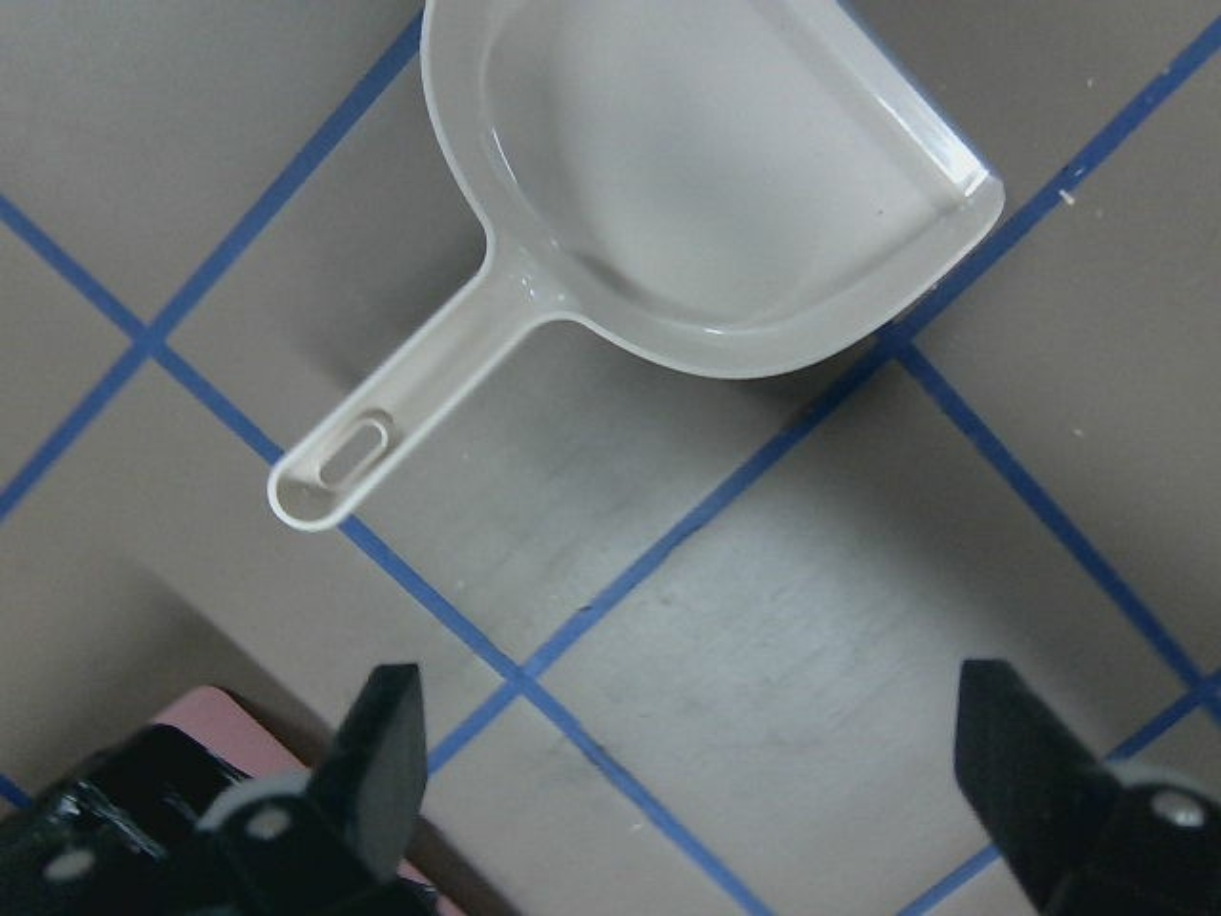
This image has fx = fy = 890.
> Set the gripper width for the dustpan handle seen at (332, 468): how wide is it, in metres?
about 0.029 m
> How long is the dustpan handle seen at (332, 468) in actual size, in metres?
about 0.125 m
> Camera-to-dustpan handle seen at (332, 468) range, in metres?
about 0.347 m
